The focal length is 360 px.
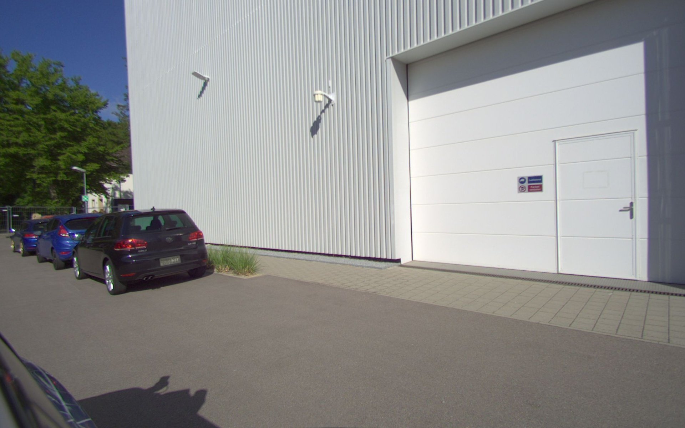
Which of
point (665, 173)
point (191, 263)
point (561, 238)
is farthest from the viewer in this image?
point (191, 263)

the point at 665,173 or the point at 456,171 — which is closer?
the point at 665,173

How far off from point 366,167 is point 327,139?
1441 mm

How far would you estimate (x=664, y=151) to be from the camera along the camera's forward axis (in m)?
5.20

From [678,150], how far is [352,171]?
5.58 metres

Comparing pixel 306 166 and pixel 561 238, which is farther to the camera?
pixel 306 166

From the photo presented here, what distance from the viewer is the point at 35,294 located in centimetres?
685

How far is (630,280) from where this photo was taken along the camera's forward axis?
551 centimetres

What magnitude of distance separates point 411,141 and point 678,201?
4.55 meters

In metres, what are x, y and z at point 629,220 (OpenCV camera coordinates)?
(4.49, 0.11, 5.47)

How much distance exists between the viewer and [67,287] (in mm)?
7327

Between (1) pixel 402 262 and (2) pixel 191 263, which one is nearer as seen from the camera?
(2) pixel 191 263

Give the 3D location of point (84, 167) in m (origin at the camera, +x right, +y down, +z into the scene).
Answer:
(-22.16, -3.88, 31.21)

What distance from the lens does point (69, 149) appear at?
29.8m

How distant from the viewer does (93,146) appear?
2983 centimetres

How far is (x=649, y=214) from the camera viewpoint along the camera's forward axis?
5338mm

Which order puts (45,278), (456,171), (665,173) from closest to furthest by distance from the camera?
(665,173) < (456,171) < (45,278)

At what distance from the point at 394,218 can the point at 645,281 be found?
4.19 metres

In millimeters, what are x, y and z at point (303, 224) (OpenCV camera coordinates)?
(-906, 317, 9596)

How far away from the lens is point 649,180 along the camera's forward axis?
5.31m

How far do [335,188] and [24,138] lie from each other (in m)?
29.7

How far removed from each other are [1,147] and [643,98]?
39870 mm

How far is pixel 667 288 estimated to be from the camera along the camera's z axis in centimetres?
520
